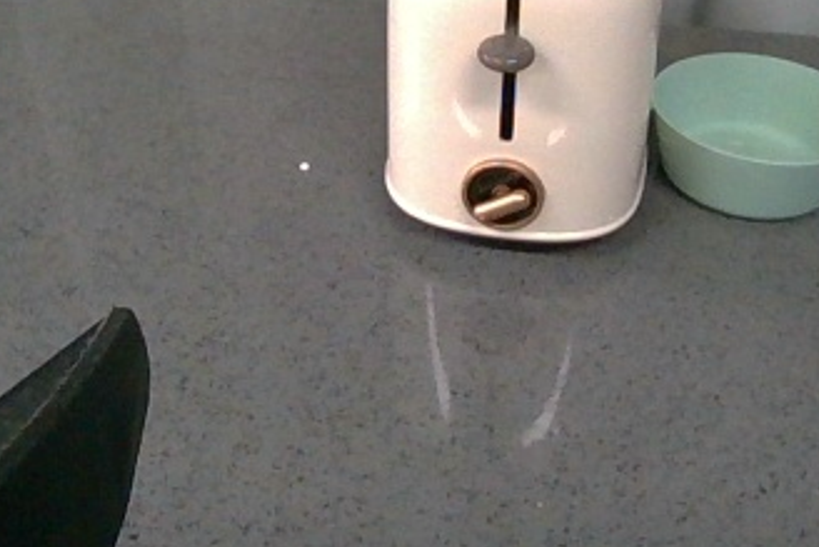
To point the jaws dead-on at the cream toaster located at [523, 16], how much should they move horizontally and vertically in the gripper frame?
0.025 meters right, 0.098 meters down
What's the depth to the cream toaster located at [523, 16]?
around 0.428 meters
